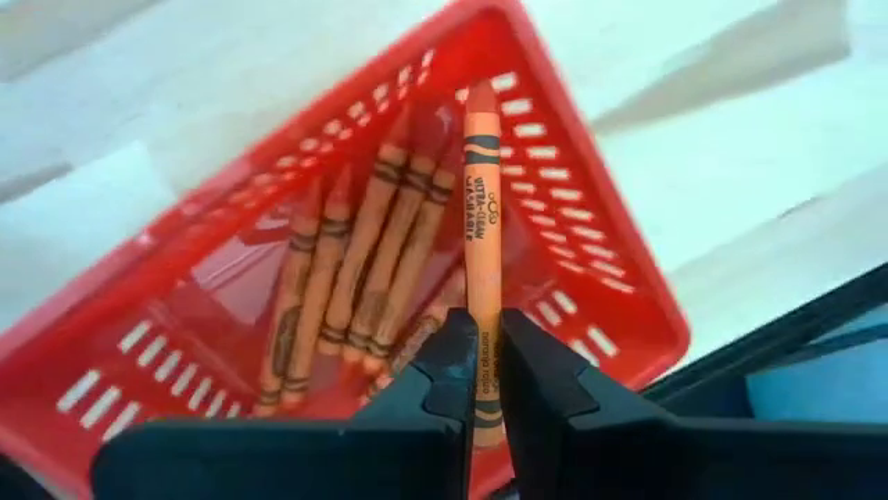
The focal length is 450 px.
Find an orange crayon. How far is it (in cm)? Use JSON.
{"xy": [383, 181], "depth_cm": 15.4}
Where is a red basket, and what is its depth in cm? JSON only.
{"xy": [133, 352], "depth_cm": 14.1}
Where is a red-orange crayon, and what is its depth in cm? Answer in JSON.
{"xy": [482, 117], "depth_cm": 10.0}
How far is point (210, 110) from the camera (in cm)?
14.1
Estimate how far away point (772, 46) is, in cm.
17.2
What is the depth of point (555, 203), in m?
0.137
